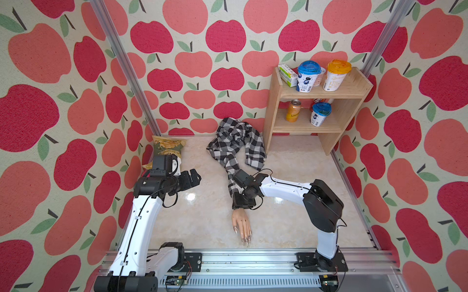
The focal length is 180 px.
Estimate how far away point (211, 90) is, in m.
1.019
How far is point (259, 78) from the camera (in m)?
0.965
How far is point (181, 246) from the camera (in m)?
0.688
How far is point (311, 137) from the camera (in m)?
1.248
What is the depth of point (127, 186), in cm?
91.5
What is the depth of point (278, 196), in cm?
61.3
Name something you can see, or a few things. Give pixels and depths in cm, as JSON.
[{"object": "green white carton box", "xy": [288, 75], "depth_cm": 83.4}, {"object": "orange soda can", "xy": [293, 111], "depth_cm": 94.2}, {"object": "green chips bag", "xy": [162, 145], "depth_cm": 106.8}, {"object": "wooden two-tier shelf", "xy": [316, 111], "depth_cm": 91.8}, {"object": "small white pink cup", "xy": [317, 81], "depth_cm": 83.4}]
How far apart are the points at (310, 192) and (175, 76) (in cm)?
86.4
